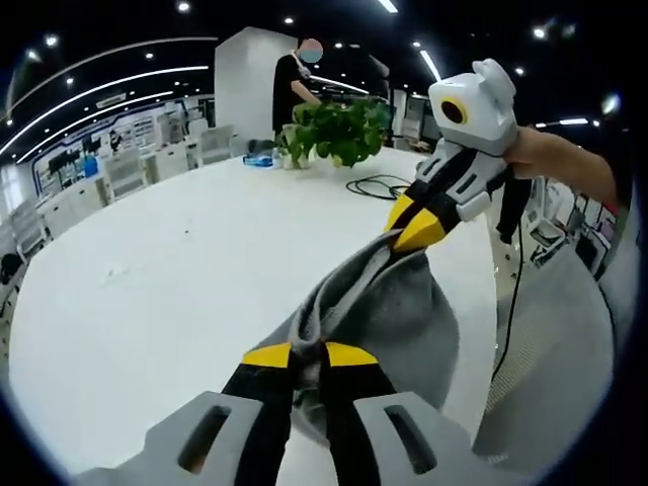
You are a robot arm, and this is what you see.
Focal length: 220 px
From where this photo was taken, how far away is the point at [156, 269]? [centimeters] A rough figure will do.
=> 30 cm
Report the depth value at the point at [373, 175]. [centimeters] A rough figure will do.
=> 80 cm
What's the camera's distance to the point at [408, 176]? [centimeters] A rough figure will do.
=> 85 cm
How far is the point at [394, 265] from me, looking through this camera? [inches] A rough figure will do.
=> 7 in
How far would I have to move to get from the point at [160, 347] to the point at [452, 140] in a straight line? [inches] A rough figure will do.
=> 16 in
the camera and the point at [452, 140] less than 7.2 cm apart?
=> No
